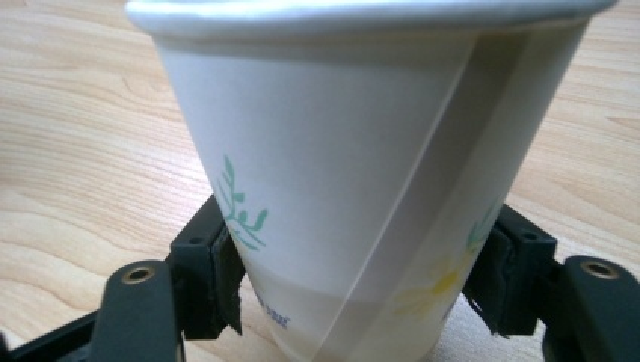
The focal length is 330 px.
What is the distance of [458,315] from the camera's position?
11.9 cm

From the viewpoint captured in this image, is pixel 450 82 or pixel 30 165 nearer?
pixel 450 82

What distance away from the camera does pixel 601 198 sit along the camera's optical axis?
5.68 inches

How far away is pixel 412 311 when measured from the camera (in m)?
0.064

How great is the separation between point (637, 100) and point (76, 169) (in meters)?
0.308

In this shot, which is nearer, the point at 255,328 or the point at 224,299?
the point at 224,299

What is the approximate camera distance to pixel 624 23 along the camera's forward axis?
22.5cm

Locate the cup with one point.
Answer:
[355,172]

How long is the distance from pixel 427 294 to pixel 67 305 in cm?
14.3

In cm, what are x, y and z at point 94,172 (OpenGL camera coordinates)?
(-11.9, 0.4, -17.3)

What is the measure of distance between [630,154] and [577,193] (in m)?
0.040

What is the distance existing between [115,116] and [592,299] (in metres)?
0.232

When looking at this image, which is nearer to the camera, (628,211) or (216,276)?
(216,276)

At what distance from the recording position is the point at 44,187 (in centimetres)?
16.9

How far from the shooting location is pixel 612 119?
0.564 feet

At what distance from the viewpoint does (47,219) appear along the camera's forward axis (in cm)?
15.7

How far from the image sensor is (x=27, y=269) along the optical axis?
0.464ft

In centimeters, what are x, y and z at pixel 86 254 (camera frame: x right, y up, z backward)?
(-10.3, -3.3, -14.4)
